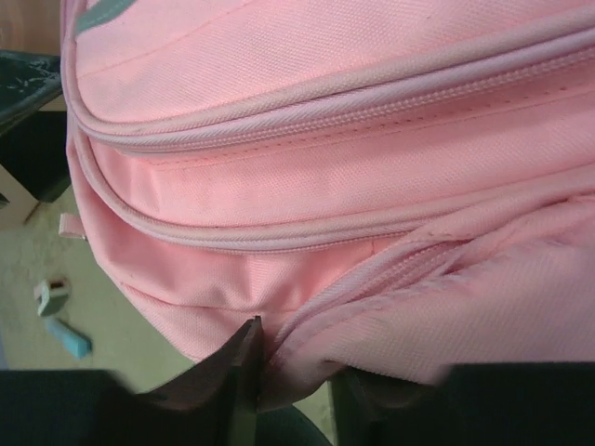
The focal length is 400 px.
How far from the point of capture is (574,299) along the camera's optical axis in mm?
80

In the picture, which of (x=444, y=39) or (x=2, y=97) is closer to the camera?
(x=444, y=39)

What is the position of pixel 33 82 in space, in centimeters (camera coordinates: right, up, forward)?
(-12.6, 6.7, 19.1)

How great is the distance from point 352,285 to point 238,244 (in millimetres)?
44

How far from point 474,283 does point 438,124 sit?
44 mm

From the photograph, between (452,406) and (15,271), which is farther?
(15,271)

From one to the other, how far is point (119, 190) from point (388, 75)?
0.357 feet

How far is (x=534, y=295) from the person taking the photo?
80 millimetres

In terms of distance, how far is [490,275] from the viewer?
0.083 m

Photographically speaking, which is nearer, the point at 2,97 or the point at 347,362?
the point at 347,362

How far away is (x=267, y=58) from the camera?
0.380 ft

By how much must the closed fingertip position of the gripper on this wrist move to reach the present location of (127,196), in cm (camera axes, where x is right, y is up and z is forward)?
(-6.3, 4.8, 0.7)

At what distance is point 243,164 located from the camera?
0.128m

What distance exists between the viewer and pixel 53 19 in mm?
320

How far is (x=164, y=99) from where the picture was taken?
0.135 m

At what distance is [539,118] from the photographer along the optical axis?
0.097 m

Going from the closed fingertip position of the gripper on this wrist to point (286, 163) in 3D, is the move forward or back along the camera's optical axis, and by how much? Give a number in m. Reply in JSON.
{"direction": "back", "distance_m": 0.024}

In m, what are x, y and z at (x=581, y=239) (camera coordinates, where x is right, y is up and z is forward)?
(0.060, -0.003, 0.084)

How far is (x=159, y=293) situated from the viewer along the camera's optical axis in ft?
0.472

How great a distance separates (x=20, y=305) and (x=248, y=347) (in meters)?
0.743

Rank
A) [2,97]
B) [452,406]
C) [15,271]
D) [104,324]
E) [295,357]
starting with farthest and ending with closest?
[15,271]
[104,324]
[2,97]
[295,357]
[452,406]

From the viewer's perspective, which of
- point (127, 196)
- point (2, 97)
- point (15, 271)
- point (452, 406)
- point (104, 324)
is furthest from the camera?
point (15, 271)

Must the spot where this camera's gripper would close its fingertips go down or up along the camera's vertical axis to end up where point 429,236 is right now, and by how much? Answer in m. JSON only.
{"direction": "up", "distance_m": 0.035}

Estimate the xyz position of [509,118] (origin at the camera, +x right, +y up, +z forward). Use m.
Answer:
(0.053, 0.026, 0.100)

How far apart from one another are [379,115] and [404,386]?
0.217ft

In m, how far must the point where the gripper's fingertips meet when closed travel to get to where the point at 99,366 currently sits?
0.472
